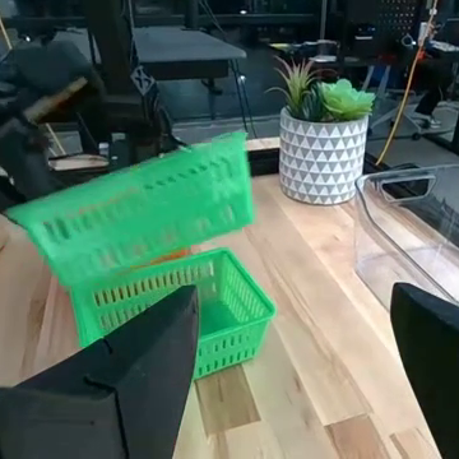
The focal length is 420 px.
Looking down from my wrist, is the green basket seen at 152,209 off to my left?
yes
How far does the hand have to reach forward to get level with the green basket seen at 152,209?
Counting only the direction the gripper points, the green basket seen at 152,209 is ahead of the jaw tips by 0.130 m.
